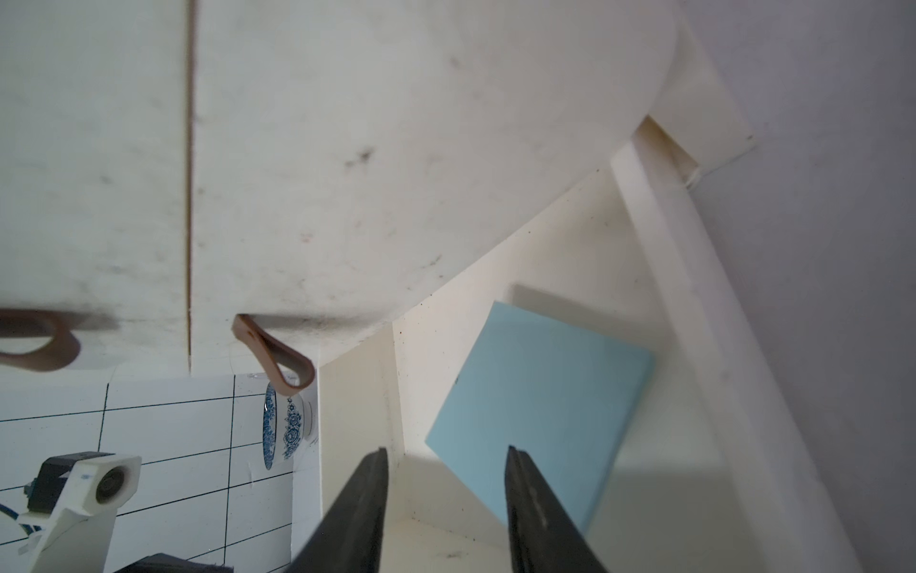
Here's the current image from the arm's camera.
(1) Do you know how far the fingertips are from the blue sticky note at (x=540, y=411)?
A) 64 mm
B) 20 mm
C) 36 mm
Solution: A
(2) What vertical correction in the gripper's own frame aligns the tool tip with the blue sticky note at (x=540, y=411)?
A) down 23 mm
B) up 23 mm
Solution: A
